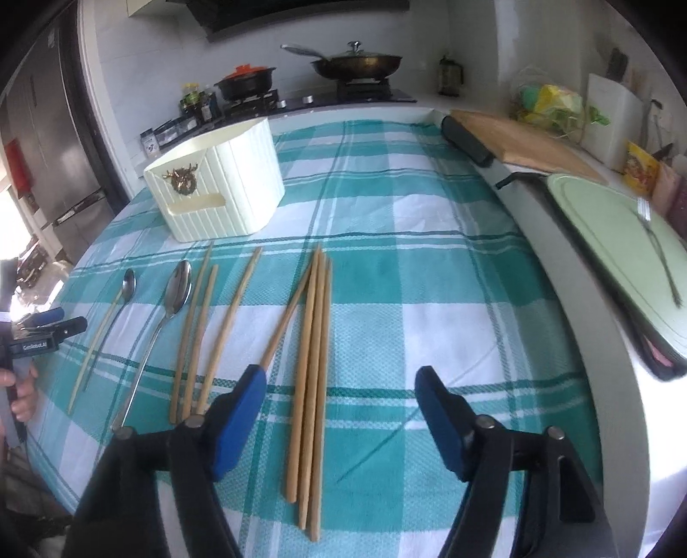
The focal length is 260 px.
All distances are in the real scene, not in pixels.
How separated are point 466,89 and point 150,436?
1.196 m

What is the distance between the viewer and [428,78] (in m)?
0.831

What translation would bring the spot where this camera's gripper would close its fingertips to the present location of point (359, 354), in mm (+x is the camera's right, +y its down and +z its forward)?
(14, 6, 63)

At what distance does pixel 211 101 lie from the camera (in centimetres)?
89.9

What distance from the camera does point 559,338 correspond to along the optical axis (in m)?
0.166

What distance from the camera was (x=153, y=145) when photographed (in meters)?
0.681

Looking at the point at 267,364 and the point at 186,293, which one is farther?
the point at 186,293

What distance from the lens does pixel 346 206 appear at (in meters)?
0.323

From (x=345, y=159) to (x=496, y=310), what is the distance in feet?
1.247

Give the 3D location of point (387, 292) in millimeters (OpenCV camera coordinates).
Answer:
(42, -4, 227)

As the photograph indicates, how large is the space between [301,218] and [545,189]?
291mm

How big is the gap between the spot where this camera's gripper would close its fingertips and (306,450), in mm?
67

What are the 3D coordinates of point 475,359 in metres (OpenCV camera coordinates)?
(0.102, 0.047, 0.175)

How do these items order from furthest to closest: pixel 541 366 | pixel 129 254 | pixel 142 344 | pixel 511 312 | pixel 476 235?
pixel 129 254, pixel 476 235, pixel 142 344, pixel 511 312, pixel 541 366

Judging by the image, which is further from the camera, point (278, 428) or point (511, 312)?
point (511, 312)

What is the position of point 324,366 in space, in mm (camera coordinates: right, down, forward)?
(-10, 50, 186)

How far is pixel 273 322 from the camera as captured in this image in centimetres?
22.3

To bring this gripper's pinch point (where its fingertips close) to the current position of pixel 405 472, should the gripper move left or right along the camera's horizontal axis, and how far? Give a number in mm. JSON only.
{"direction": "right", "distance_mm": 40}

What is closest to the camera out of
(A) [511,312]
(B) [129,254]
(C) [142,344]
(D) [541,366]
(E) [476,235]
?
(D) [541,366]

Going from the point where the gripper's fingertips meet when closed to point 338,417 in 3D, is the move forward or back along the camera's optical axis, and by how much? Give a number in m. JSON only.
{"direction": "forward", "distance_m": 0.034}

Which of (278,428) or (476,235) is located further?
(476,235)

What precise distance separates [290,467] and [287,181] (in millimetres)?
401

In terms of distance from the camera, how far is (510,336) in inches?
7.12

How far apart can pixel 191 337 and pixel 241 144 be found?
0.207 meters

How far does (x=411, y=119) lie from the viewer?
1.863 ft

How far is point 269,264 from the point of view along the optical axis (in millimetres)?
272

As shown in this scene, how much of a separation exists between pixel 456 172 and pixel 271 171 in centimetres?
29.3
